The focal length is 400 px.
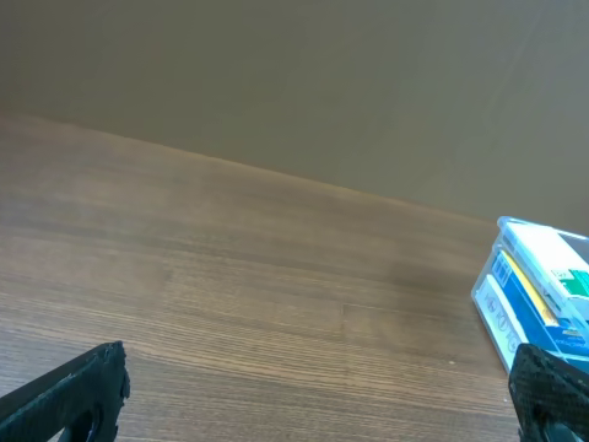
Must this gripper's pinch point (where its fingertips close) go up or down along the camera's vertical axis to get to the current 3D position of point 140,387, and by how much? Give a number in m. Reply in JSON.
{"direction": "down", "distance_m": 0.078}

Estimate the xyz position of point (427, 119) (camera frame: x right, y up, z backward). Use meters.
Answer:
(0.196, 0.149, -0.574)

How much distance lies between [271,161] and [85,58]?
28.8 centimetres

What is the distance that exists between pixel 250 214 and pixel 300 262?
0.103 meters

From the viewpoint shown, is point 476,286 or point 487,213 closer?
point 476,286

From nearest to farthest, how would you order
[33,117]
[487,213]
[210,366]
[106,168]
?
[210,366]
[106,168]
[33,117]
[487,213]

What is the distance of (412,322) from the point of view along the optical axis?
1.283 feet

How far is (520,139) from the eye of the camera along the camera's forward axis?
581mm

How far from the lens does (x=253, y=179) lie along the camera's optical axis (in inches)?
23.01

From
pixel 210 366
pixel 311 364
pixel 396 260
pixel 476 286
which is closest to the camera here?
pixel 210 366

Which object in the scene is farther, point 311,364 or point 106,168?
point 106,168

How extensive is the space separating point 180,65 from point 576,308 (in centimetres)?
53.9

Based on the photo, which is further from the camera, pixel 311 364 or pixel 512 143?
pixel 512 143

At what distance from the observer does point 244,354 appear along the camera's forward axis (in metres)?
0.315

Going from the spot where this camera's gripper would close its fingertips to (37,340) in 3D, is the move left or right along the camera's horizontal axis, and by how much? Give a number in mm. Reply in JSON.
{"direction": "left", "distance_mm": 185}

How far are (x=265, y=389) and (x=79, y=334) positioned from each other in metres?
0.142

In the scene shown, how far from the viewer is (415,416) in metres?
0.297

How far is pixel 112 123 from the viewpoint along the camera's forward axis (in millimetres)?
602

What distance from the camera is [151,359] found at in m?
0.295

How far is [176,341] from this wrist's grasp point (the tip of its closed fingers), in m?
0.244

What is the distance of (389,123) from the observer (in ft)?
1.904

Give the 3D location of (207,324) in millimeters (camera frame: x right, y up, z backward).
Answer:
(-71, -85, -333)

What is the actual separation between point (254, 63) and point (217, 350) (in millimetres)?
395

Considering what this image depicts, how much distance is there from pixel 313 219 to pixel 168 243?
0.623 feet

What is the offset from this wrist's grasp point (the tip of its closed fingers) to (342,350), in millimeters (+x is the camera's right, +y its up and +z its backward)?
(37, -77, -245)

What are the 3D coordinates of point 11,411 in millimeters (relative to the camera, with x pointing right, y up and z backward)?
(-45, -30, -65)

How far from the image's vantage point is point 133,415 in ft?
0.838
